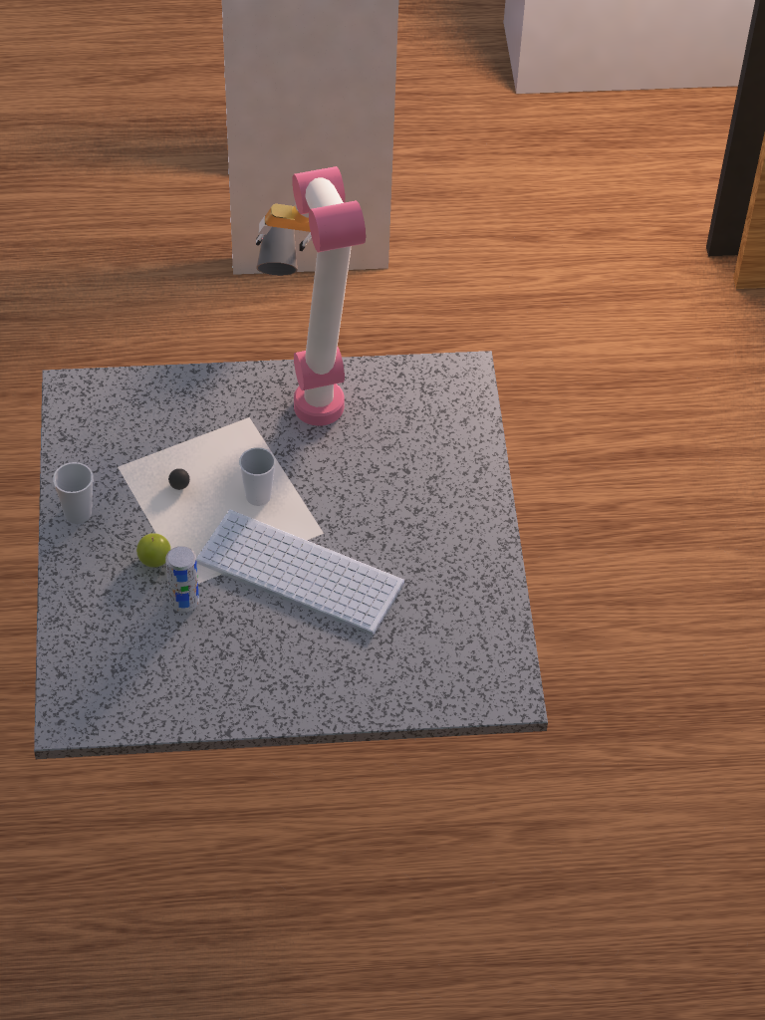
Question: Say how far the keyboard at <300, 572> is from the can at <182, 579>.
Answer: 0.8ft.

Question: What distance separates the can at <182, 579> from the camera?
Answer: 12.4ft.

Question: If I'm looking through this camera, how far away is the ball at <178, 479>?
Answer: 13.1ft.

